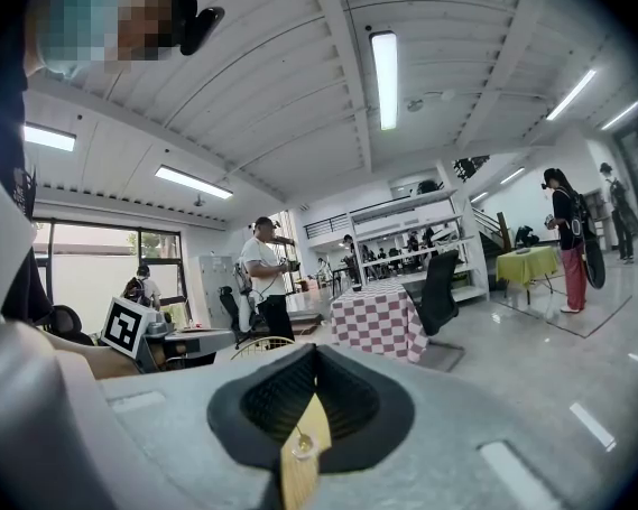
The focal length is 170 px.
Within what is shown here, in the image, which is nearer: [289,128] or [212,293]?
[289,128]

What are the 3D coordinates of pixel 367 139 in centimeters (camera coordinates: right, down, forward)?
(71.7, -170.4, 220.0)

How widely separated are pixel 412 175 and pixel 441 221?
716.1 centimetres

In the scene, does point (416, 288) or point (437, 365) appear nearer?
point (437, 365)

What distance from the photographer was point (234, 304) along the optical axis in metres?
3.046

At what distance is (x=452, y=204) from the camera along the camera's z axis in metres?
2.718

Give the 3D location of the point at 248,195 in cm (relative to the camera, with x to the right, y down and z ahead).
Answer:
(-153.0, -131.0, 342.9)

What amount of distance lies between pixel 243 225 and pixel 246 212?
36.3cm

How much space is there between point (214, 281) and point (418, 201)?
4.330m

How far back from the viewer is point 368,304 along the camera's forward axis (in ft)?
4.196

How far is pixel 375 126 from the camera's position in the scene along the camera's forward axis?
2185 millimetres

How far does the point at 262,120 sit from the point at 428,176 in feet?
27.517

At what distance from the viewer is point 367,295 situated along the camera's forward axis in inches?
55.28

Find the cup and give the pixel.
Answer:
(304,444)

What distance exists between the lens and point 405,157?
3.010 m

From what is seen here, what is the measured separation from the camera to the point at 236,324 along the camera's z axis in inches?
109.22

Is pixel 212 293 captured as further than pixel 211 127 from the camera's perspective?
Yes

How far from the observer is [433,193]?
2.414 m
